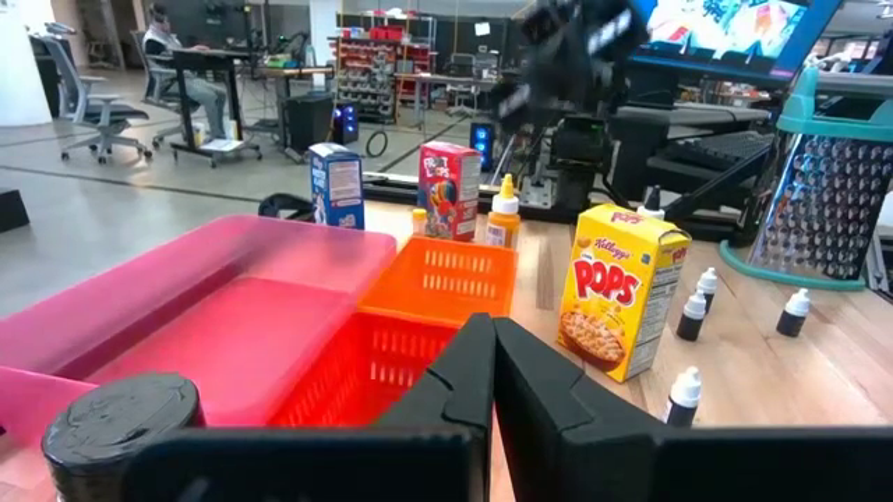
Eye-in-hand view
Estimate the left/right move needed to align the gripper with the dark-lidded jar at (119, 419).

12.1 cm to the left

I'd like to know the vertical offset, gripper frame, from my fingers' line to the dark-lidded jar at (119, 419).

4.7 cm down

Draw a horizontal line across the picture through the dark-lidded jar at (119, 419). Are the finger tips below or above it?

above

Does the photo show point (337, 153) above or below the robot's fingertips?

above

